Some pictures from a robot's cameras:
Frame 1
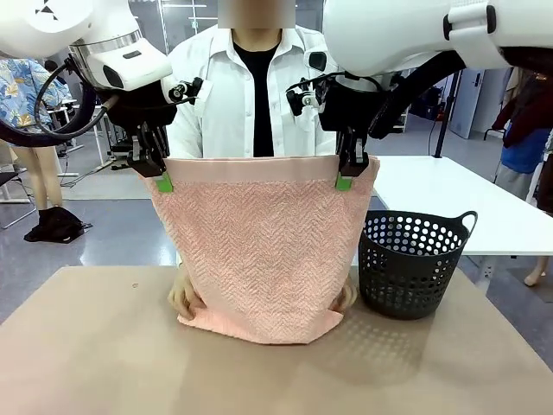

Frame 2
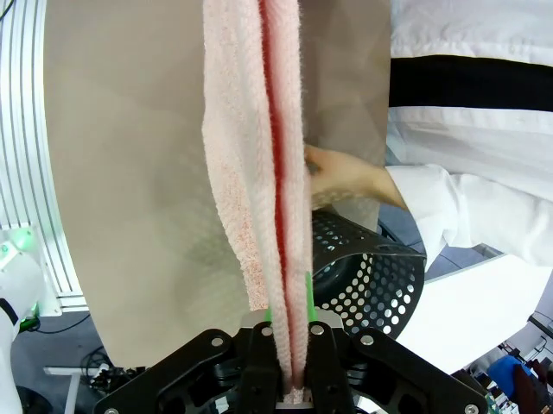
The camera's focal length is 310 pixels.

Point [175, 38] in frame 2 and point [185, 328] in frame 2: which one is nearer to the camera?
Point [175, 38] in frame 2.
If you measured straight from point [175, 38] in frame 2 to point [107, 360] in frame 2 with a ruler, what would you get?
186.8 centimeters.
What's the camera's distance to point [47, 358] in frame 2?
144.4 centimeters.
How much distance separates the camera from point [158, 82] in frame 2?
41.5 centimeters.
